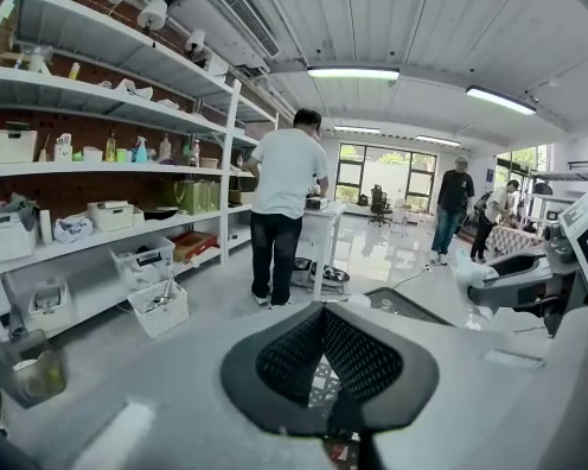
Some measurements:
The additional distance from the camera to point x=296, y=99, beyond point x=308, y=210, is 6.7 ft.
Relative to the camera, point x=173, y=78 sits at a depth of 3.7 ft.
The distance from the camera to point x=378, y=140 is 14.6 ft.
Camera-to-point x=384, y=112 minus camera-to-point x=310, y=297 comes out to 5.1 ft.
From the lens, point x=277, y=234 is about 4.0 ft away.
